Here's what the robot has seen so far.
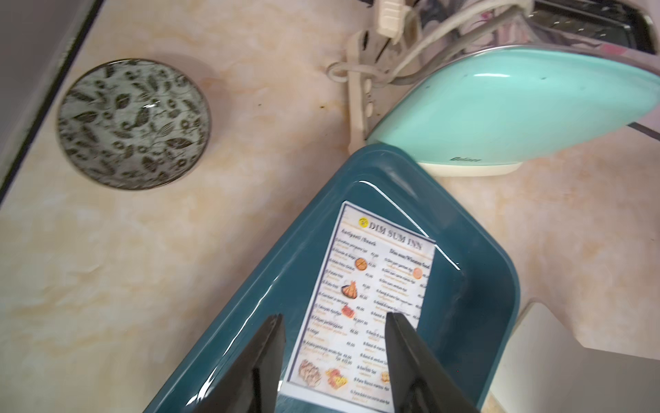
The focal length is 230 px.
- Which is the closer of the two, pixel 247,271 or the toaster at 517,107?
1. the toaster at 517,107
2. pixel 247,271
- 1. the toaster at 517,107
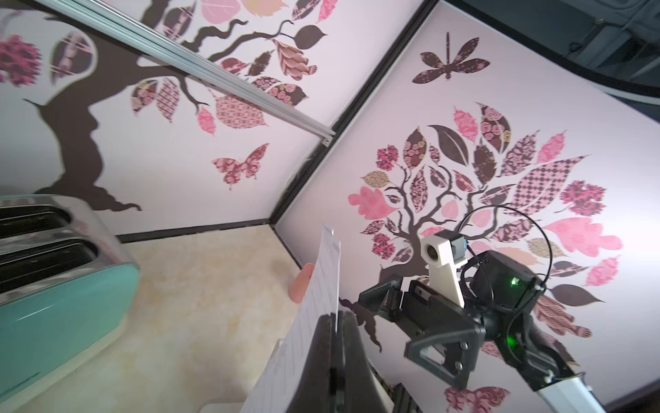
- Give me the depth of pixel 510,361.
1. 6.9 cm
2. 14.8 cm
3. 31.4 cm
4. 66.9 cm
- 3. 31.4 cm
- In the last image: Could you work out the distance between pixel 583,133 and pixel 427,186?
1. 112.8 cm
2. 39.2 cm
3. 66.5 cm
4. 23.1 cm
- 2. 39.2 cm
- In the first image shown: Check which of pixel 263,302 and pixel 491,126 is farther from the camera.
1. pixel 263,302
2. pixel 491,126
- 1. pixel 263,302
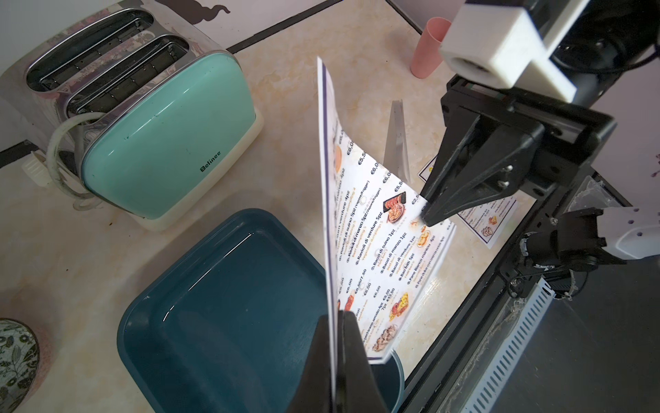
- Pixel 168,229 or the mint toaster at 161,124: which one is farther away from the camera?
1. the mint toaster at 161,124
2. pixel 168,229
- 2. pixel 168,229
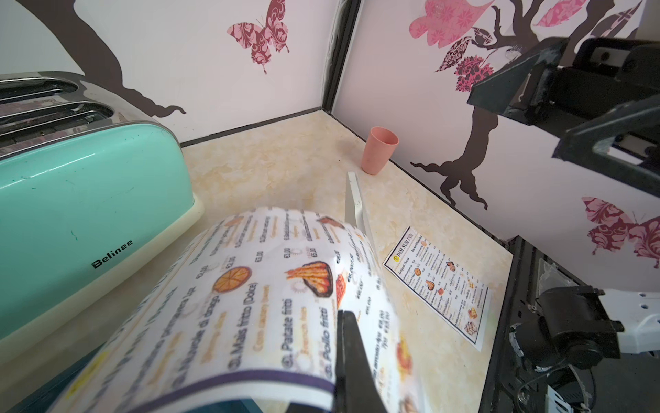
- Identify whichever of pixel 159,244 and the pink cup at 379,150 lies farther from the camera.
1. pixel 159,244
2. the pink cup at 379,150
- 2. the pink cup at 379,150
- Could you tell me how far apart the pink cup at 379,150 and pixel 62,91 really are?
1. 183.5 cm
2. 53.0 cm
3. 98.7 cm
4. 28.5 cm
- 2. 53.0 cm
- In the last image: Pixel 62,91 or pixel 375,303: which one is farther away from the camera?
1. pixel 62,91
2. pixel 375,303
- 1. pixel 62,91
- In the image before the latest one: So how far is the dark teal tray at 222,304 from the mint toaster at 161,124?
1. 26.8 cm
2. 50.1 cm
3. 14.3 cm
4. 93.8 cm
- 1. 26.8 cm
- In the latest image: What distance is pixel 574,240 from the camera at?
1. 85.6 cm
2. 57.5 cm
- 2. 57.5 cm
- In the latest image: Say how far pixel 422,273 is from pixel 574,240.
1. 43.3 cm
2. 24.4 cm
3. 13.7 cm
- 1. 43.3 cm
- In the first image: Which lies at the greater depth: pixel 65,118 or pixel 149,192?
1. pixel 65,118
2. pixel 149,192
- 2. pixel 149,192
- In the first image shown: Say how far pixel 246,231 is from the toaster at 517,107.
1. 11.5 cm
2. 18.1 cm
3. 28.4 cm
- 3. 28.4 cm
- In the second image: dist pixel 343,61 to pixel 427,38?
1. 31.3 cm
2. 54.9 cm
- 1. 31.3 cm
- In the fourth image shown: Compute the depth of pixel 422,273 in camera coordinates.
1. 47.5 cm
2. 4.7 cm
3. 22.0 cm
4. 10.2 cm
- 1. 47.5 cm
